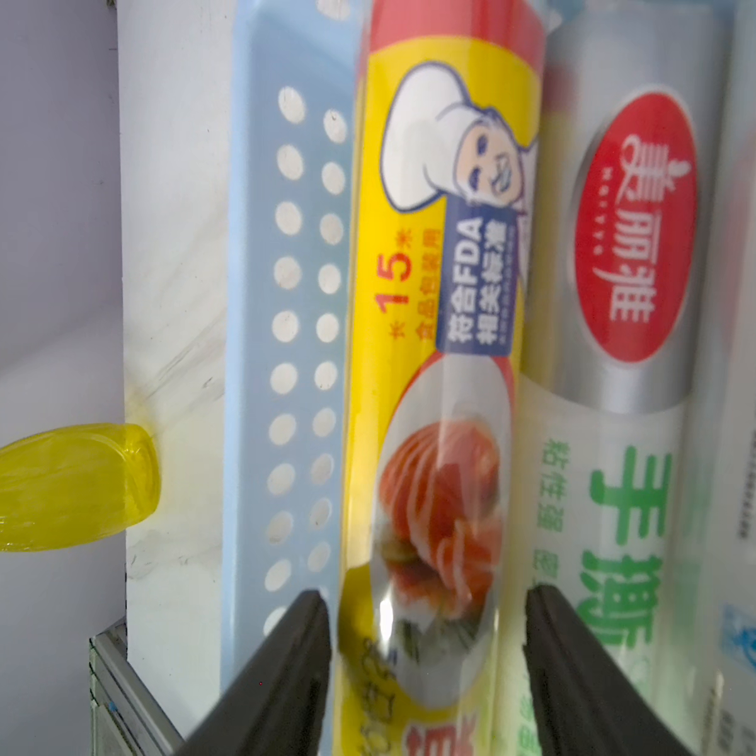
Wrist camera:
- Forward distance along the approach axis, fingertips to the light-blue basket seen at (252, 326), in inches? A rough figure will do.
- ~2 inches.
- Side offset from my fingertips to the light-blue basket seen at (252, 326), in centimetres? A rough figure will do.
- Left 5 centimetres.
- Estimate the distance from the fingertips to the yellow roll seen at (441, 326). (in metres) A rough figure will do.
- ~0.06 metres.
